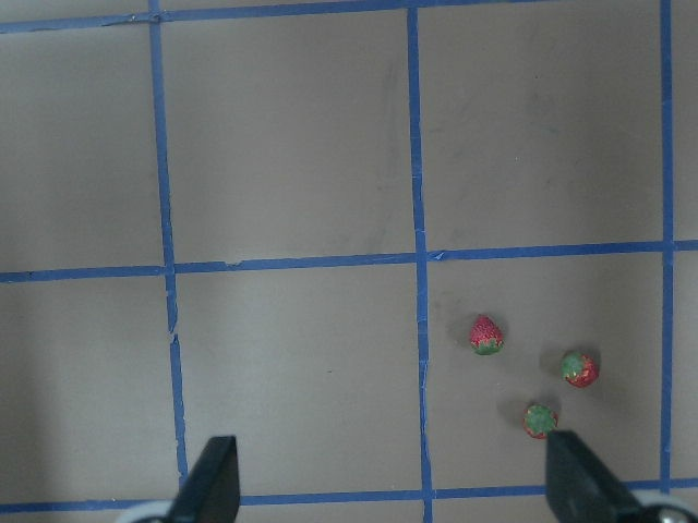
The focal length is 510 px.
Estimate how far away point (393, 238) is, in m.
0.484
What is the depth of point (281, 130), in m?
0.478
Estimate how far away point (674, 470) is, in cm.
49.8
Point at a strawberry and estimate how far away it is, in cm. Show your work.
Pixel: (485, 335)
Edges: (486, 316), (486, 354)
Apparent span = 354 - 316 = 38 px
Actual span ≈ 3.6 cm
Distance from the camera = focal length × actual span / apparent span = 510 × 3.6 / 38 = 48.3 cm
